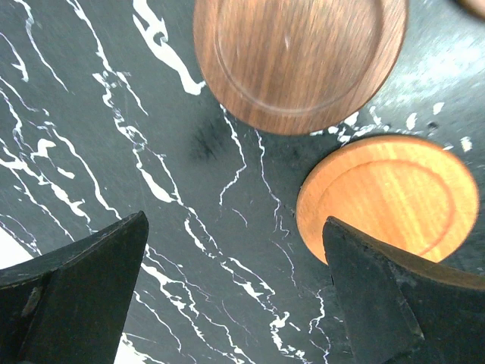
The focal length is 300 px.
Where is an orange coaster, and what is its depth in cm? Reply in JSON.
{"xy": [399, 189], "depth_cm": 15.1}
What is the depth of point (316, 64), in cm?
13.0
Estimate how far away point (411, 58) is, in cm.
12.7
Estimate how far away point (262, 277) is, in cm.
20.9
